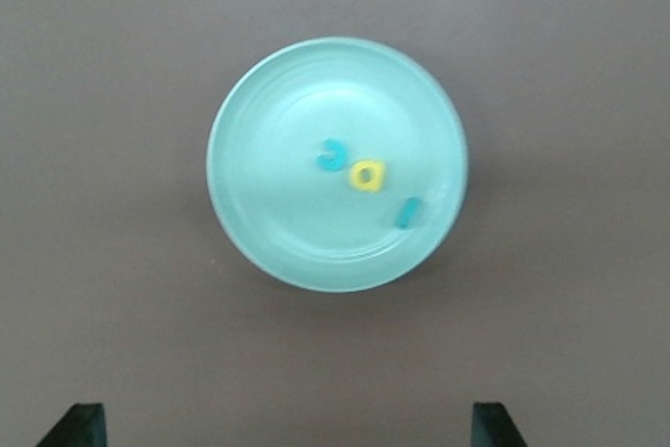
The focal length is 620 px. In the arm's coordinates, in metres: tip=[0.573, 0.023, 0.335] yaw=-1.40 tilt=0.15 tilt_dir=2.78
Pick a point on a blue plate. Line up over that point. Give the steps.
Blue plate: pixel (337, 149)
Where the gripper would land: (349, 168)
Gap right in the picture: about -0.010 m
Gap up in the picture: about 0.015 m
Picture right, in the arm's axes = (cos(yaw), sin(yaw)) = (cos(-1.40), sin(-1.40)) = (0.170, -0.985)
Picture up, in the arm's axes = (-sin(yaw), cos(yaw)) = (0.985, 0.170)
Move = gap right * picture right + gap up * picture up = -0.010 * (0.170, -0.985) + 0.015 * (0.985, 0.170) = (0.013, 0.012) m
Goal = tip + move = (0.573, 0.023) + (0.013, 0.012) = (0.586, 0.035) m
Distance to move = sqrt(0.013^2 + 0.012^2) = 0.018 m
Lined up before moving (within 0.02 m)? 0.018 < 0.02, so yes
